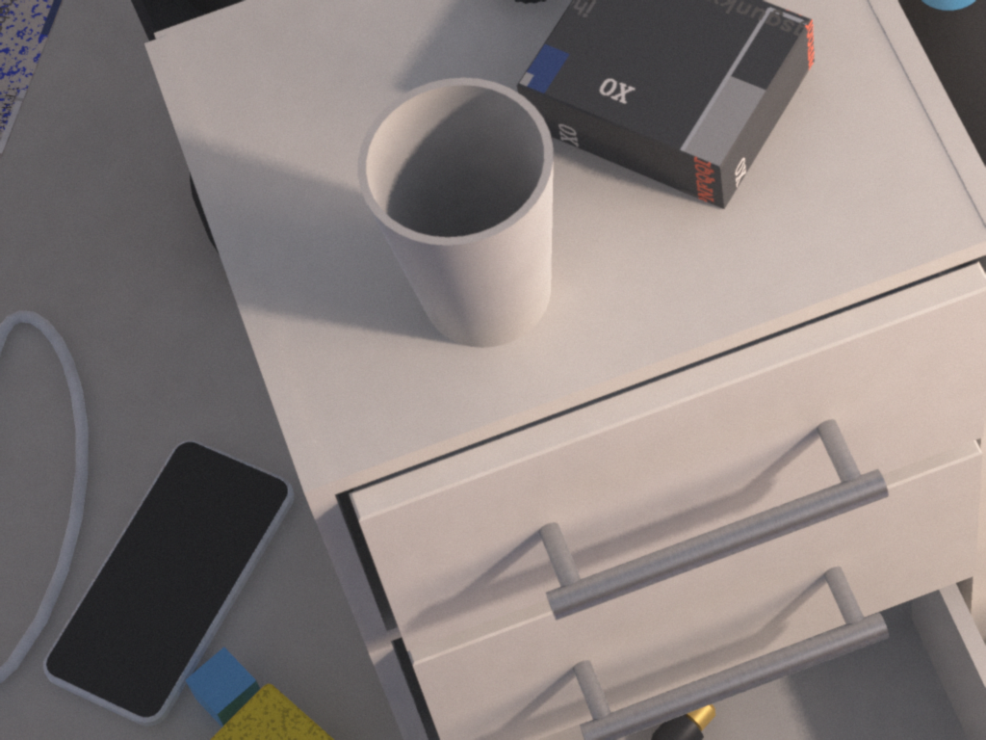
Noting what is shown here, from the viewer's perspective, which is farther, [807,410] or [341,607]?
[341,607]

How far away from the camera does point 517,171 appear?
3.323ft

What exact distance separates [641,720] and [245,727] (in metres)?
0.274

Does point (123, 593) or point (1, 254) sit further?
point (1, 254)

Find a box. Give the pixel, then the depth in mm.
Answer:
[671,85], 1047 mm

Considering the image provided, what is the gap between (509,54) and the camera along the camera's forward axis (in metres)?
1.096

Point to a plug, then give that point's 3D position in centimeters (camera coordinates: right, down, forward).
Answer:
(686,726), at (9.0, 16.6, 135.8)

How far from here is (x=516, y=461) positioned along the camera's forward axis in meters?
1.028

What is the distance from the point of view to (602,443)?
103.7cm

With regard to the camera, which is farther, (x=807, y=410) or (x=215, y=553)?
(x=215, y=553)

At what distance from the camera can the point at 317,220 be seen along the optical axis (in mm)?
1071

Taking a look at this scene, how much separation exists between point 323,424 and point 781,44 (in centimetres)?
21.4

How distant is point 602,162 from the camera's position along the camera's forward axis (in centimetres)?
106.8

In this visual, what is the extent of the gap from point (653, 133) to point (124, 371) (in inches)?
21.71

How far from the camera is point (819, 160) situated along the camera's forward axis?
3.470 feet

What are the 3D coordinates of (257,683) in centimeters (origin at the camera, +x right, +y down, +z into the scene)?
(-11.4, 15.1, 140.6)

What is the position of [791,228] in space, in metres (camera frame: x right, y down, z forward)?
(0.107, -0.051, 1.045)

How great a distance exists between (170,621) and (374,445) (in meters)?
0.444

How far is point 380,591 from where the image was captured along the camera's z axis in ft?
3.748
